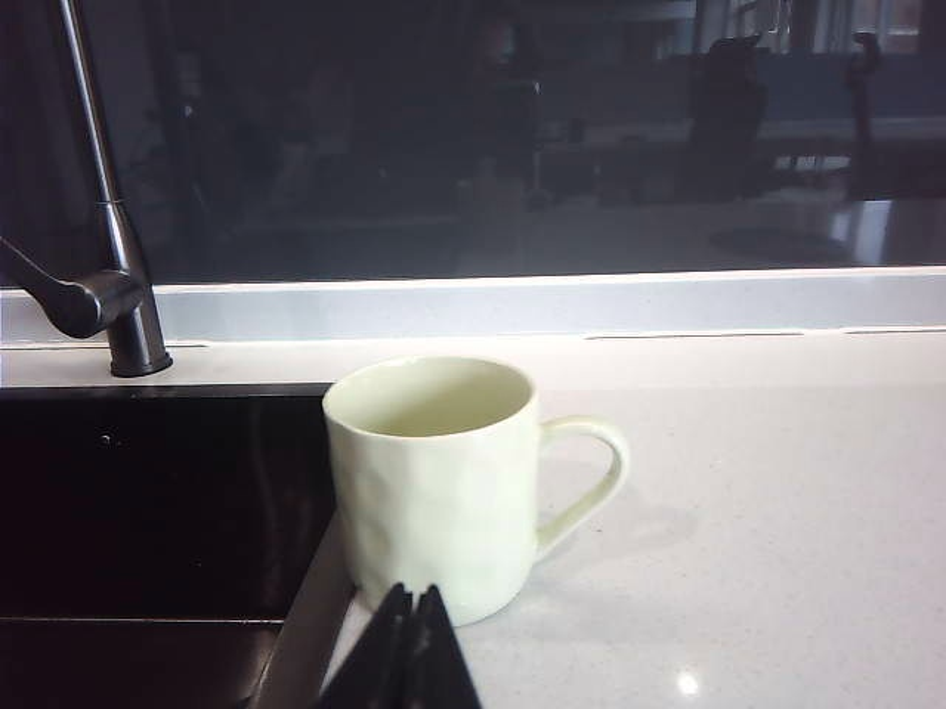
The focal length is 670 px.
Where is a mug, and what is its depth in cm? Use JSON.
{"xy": [408, 508], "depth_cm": 26.1}
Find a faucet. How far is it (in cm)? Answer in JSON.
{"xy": [113, 302], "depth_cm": 51.8}
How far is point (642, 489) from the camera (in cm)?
37.2
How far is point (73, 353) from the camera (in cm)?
62.4
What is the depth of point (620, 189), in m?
0.598
